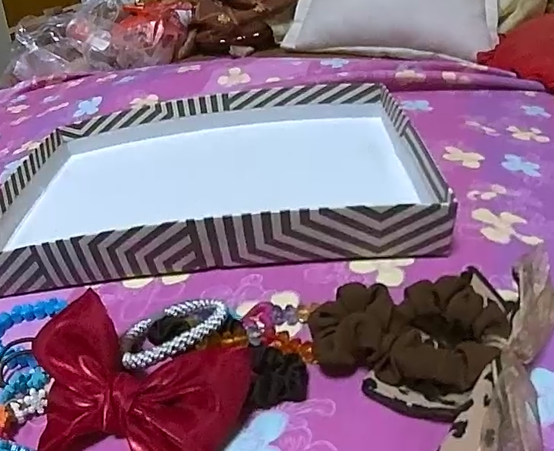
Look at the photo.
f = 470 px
1. I want to know how far the surface at (379,177) is from the camera. Use centimeters. A rough figure will do. Spell it out.
thirty-four centimetres
2. I'd like the distance from the camera to the surface at (203,122). Use centimeters. A rough figure will do. Spell it out.
forty-five centimetres
3. Depth-wise, which is further back, the surface at (466,120) or the surface at (98,354)?
the surface at (466,120)
4. Can you tell how far the surface at (92,264) is from the camera? Use centimeters. A rough figure will do. Spell it out.
twenty-six centimetres
5. Quick check: how far is the surface at (379,177) from the surface at (368,324)? Use centimeters. A rough figure will do. Spell it out.
eighteen centimetres
6. Guess how far the surface at (368,324) is from the lens. Use centimeters. A rough figure will do. Spell it out.
nineteen centimetres
7. How far into the scene is the surface at (191,318), counting from the camera? Use centimeters. A rough figure will do. Spell it out.
twenty-one centimetres
